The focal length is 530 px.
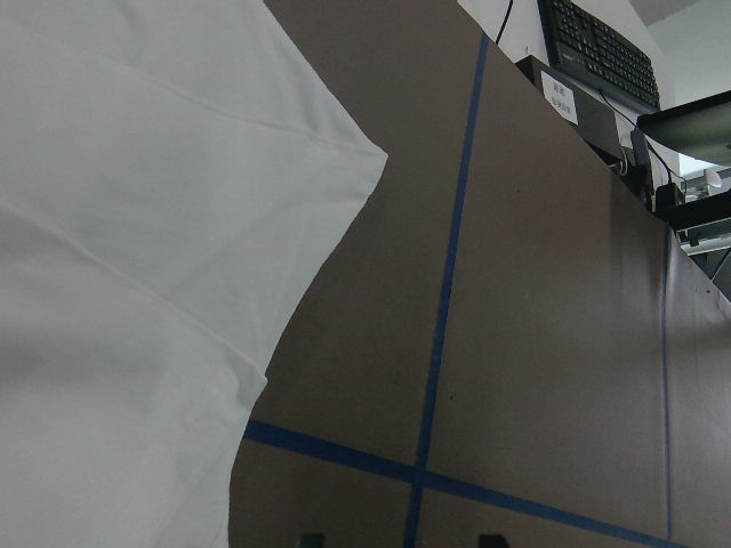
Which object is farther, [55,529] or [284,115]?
[284,115]

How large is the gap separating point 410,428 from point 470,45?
0.344m

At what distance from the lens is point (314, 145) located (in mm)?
321

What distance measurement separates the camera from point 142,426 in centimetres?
22.4

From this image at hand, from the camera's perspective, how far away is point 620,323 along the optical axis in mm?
585

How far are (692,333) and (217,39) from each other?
2.385 ft

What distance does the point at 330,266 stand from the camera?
1.055ft

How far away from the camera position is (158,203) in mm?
252

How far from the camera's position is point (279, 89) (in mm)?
317

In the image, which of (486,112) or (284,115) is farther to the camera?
(486,112)

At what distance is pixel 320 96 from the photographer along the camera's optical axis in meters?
0.338

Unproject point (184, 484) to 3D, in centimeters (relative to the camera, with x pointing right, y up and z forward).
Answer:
(-7.9, -9.0, 23.0)

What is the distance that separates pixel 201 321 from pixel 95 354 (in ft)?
0.156

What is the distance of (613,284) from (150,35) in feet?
1.709

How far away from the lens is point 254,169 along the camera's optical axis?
0.290 meters

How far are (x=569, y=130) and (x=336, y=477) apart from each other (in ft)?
1.537

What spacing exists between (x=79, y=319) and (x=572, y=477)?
0.414 meters

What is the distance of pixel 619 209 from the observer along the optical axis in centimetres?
64.3

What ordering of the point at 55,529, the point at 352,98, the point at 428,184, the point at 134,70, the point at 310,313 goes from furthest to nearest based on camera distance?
the point at 428,184
the point at 352,98
the point at 310,313
the point at 134,70
the point at 55,529

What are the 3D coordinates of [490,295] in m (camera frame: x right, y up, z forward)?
(0.100, -0.014, 0.428)

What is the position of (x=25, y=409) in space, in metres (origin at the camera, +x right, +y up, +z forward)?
(-0.128, -0.050, 0.200)

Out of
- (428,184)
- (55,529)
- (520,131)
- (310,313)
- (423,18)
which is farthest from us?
(520,131)

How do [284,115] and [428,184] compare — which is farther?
[428,184]
